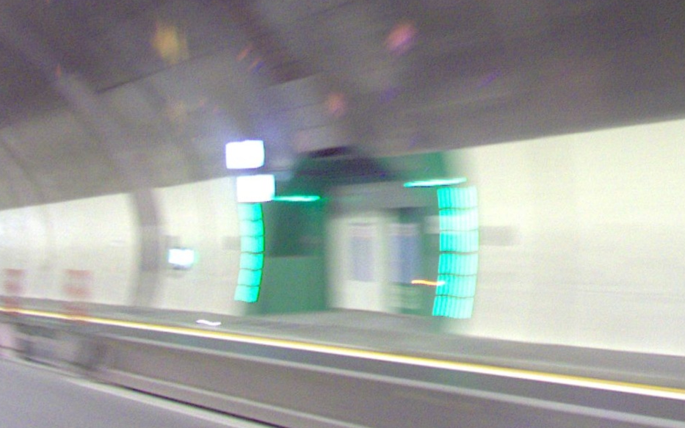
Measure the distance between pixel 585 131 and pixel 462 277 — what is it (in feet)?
10.5

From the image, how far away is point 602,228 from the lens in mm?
9873

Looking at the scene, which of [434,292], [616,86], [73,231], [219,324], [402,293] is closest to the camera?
[616,86]

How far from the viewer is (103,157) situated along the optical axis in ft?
69.0

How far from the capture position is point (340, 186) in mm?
15727

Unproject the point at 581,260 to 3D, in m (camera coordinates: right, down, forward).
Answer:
(3.43, 0.65, 10.11)

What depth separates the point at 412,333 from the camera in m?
12.3

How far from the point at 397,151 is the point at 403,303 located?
332cm

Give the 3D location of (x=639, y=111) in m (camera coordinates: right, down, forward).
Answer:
(3.90, -1.33, 9.20)

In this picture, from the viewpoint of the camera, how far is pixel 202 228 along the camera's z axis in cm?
1844

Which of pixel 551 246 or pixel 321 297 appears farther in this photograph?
pixel 321 297

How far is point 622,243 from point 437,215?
3538 millimetres

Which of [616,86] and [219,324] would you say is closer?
[616,86]

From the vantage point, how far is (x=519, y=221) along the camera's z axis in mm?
11012

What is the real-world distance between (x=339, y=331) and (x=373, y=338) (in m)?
1.29

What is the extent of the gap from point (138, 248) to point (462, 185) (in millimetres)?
11915

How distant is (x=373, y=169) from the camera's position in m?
14.8

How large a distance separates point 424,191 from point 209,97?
16.4 feet

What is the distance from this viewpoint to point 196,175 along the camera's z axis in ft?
59.4

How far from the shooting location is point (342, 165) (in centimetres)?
1553

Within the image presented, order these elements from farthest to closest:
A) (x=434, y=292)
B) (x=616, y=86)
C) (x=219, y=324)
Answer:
(x=219, y=324)
(x=434, y=292)
(x=616, y=86)

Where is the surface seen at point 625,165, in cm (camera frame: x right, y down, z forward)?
(385, -65, 953)

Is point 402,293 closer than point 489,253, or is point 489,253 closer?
point 489,253
